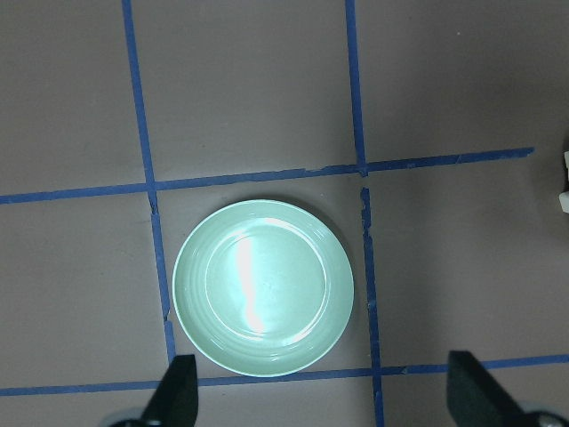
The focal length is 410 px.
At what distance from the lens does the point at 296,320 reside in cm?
48.4

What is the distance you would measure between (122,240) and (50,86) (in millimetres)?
193

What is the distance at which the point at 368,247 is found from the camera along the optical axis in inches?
18.65

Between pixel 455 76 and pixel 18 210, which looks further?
pixel 18 210

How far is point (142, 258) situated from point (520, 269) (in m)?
0.438

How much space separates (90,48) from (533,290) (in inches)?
22.58

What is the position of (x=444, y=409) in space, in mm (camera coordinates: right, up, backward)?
(188, -237, -494)

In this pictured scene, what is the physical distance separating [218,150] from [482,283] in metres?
0.339

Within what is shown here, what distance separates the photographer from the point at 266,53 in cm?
45.2

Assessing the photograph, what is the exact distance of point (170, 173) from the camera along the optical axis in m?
0.474

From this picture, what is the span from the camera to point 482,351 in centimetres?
48.2

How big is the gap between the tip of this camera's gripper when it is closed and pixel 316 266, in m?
0.316

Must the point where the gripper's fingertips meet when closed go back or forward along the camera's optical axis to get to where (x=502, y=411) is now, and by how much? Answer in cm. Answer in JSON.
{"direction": "back", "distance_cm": 4.8}

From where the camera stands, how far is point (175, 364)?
140 mm

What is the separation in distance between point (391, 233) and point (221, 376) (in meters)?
0.268

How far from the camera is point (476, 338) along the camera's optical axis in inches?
18.93

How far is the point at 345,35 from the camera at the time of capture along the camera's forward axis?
446 mm

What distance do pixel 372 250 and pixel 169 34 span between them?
13.11 inches

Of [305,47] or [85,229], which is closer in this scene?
[305,47]

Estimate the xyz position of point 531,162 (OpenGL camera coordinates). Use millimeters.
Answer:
(268, 56, -453)

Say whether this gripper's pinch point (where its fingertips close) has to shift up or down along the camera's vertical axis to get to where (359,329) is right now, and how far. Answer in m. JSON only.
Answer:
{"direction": "down", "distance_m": 0.080}

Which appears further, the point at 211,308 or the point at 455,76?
the point at 211,308

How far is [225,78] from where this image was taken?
458 mm

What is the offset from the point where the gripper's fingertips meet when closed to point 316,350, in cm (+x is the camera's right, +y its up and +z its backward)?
(2.1, -10.2, -31.7)

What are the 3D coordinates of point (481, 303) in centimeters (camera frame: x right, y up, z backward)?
(22.3, -10.5, -47.6)
